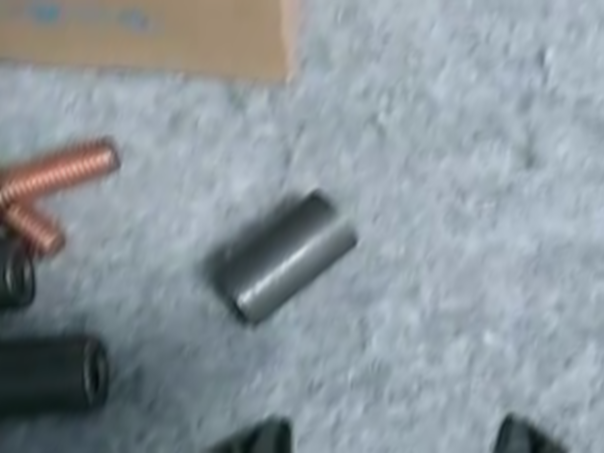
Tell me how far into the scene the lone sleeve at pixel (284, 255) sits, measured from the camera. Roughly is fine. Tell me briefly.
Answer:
224 millimeters from the camera.
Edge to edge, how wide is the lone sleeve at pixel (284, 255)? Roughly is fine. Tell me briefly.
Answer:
17 millimeters wide.
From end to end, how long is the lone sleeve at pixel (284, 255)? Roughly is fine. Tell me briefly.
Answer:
Maybe 35 millimeters.
